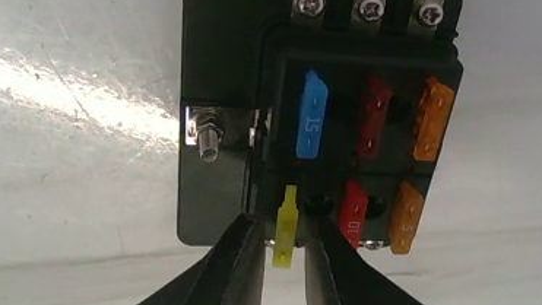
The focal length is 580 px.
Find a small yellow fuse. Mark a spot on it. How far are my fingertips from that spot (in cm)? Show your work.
Where the fingertips would meet: pixel (273, 228), depth ≈ 14.9 cm
Small yellow fuse: pixel (285, 228), depth ≈ 14.7 cm
Ahead = object depth − fingertip depth = 14.7 − 14.9 = -0.2 cm
Right of the fingertips ≈ 0.3 cm
Down from the fingertips ≈ 0.0 cm
Distance = √(ahead² + right² + down²) = √((-0.2)² + 0.3² + 0.0²) = 0.4 cm
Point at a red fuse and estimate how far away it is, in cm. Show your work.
Location: (376, 99)
Edge pixels: (362, 158), (382, 79)
Size in the image = √((382 − 362)² + (158 − 79)²) = 81 px
Real size ≈ 2.1 cm
Distance = focal length × real size ÷ size in the image = 580 × 2.1 ÷ 81 = 15.0 cm
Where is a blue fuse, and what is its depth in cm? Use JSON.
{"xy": [314, 95], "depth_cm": 13.2}
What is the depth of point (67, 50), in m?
0.144
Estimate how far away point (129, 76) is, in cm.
14.9
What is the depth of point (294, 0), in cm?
13.7
